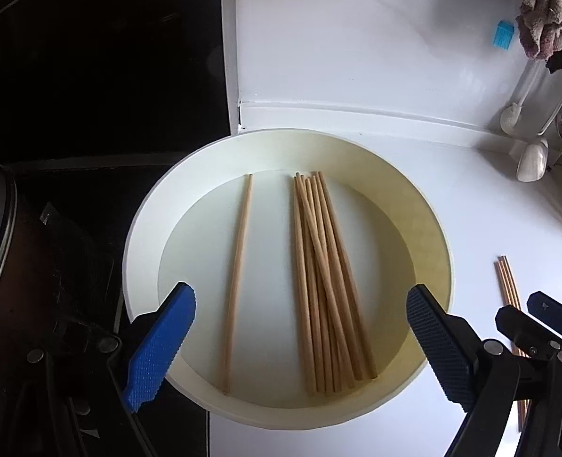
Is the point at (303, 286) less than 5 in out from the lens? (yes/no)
no

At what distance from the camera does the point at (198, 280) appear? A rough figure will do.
27 cm

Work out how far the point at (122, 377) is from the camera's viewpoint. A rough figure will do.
6 cm

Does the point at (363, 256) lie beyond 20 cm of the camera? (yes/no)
yes

